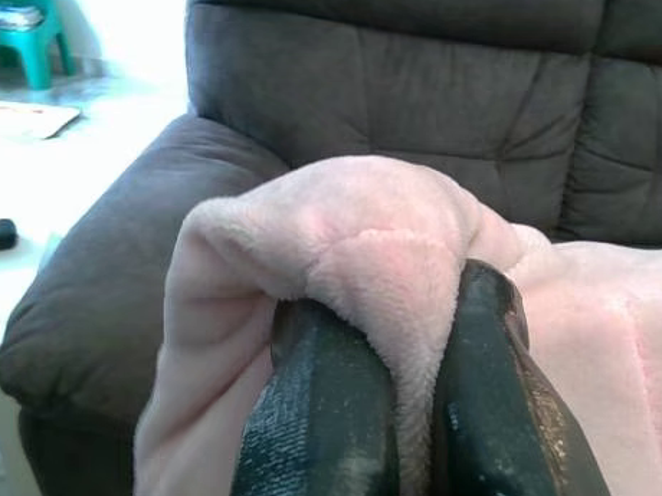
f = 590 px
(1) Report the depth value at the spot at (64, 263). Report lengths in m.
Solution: approximately 0.566 m
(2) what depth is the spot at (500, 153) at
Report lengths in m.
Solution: approximately 0.963 m
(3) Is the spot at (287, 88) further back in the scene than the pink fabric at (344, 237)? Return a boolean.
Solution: true
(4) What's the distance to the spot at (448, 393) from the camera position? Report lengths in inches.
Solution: approximately 2.4 in
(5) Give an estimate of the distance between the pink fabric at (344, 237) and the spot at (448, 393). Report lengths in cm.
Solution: approximately 2.3 cm
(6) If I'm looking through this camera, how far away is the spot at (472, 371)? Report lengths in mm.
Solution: approximately 61 mm
